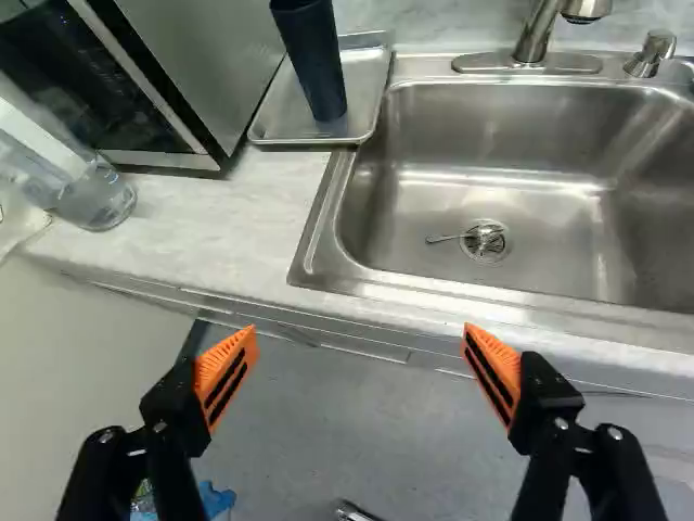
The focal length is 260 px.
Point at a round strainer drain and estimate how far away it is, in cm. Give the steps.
Position in the image: (485, 243)
Opposite edges: (471, 228), (504, 256)
Apparent span = √((504 − 471)² + (256 − 228)²) = 43 px
True span ≈ 9.6 cm
Distance from the camera = focal length × true span / apparent span = 260 × 9.6 / 43 = 58.0 cm
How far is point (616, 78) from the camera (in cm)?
43.2
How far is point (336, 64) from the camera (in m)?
0.42
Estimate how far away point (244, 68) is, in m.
0.45
